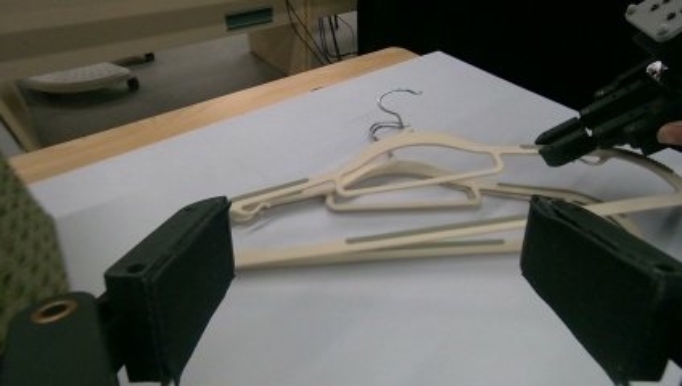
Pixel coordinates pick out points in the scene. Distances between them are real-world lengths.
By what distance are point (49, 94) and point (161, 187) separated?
1818 mm

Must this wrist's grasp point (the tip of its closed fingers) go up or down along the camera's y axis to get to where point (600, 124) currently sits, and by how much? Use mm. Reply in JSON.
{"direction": "up", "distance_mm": 67}

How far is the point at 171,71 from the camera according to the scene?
186.5 cm

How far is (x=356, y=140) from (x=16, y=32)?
1.242m

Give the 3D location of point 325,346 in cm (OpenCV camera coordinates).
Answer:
(-1.1, 10.6, 24.1)

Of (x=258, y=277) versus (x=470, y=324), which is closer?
(x=470, y=324)

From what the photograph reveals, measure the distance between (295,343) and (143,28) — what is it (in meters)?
1.385

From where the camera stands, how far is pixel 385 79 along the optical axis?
1.778ft

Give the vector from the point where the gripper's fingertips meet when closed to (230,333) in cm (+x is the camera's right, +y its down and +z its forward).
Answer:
(-8.8, 9.2, 13.1)

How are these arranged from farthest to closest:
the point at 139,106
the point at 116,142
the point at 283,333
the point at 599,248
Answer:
the point at 139,106
the point at 116,142
the point at 283,333
the point at 599,248

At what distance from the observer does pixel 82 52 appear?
116.6 cm

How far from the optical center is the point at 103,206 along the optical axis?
327 mm

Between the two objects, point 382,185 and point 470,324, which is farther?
point 382,185

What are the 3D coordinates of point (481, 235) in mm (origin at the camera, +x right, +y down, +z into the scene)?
(130, 39, 323)

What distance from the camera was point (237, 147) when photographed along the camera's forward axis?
402 mm

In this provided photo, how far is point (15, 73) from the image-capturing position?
1.090 metres

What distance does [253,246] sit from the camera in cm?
30.1

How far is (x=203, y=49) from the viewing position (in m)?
2.090

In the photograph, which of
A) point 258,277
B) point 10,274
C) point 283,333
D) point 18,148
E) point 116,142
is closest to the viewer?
point 10,274

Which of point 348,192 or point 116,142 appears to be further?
point 116,142

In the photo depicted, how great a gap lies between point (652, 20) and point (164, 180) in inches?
17.09

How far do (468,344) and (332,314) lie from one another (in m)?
0.100

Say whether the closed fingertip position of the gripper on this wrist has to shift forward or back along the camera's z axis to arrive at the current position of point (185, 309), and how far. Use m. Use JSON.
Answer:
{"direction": "back", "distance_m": 0.042}

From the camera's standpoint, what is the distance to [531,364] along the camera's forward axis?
0.238 m

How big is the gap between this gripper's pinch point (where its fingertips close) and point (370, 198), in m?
0.239

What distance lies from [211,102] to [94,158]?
0.566ft

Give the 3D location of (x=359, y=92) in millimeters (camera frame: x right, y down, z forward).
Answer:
(26, -147, 510)
